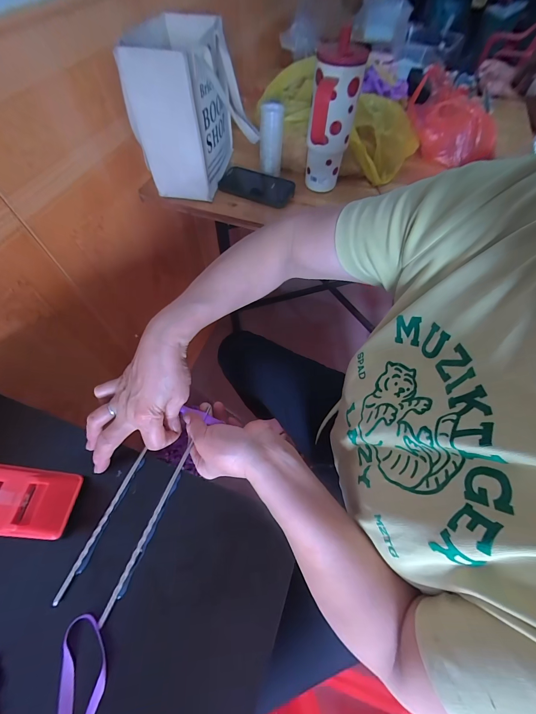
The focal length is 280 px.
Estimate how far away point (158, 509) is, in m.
0.306
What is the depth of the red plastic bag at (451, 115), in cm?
64.4
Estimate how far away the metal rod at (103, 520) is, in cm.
29.7
